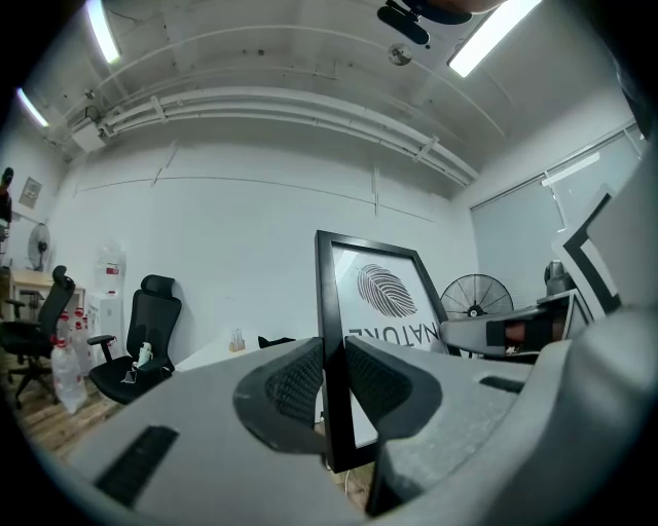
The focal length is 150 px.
the surface at x=217, y=177 depth value (meters): 1.25
the surface at x=213, y=175 distance from the surface at x=302, y=285 (meters): 1.45
dist the surface at x=411, y=181 to the surface at x=454, y=138 (meters): 0.88
the surface at x=302, y=285 distance from lens (meters): 1.29
the surface at x=454, y=225 depth value (meters): 1.91
the surface at x=381, y=304–the surface at x=217, y=177 distance (meters): 1.85
the surface at x=213, y=175 distance to camera (meters): 1.24
closer to viewer the surface at x=454, y=138 vs the surface at x=381, y=304: surface at x=381, y=304
